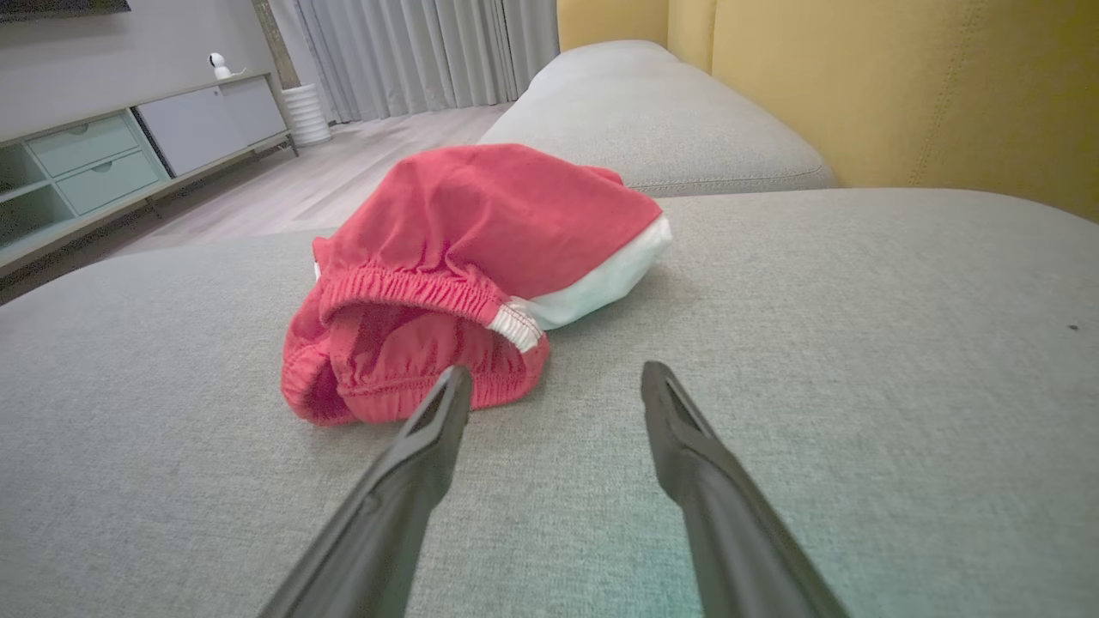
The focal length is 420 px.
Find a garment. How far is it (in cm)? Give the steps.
Position in the image: (486, 226)
Opposite edges: (316, 422), (572, 164)
Size in pixels = √((572 - 316)² + (422 - 164)²) = 363 px
Physical size ≈ 16.1 cm
Distance = focal length × physical size / size in pixels = 420 × 16.1 / 363 = 18.6 cm
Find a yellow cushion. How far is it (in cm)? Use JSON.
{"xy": [937, 91], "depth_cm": 41.5}
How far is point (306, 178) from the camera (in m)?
2.226
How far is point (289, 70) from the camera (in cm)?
283.4
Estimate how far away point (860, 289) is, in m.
0.224
